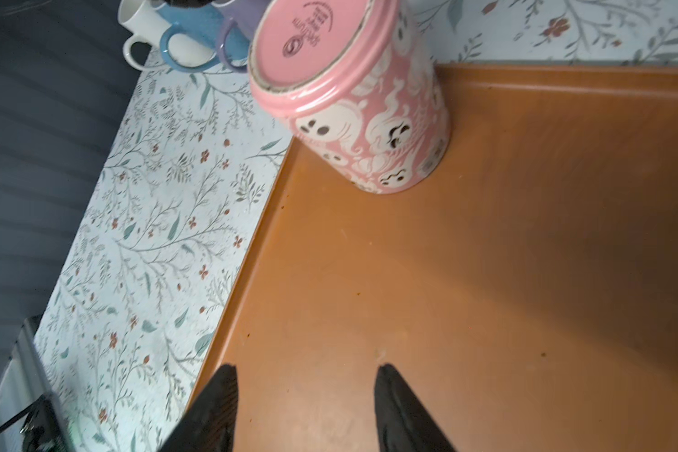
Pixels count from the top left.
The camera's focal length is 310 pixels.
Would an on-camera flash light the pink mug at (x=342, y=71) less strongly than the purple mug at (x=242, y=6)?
no
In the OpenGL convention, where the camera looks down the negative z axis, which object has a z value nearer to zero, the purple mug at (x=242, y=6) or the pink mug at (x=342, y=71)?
the pink mug
